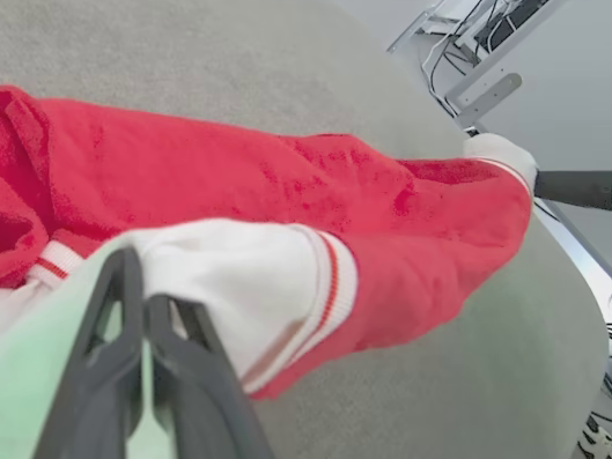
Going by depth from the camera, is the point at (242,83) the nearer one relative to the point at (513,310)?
Yes
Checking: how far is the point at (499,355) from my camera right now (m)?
0.382
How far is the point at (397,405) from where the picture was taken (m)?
0.296
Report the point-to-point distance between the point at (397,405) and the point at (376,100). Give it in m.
0.252
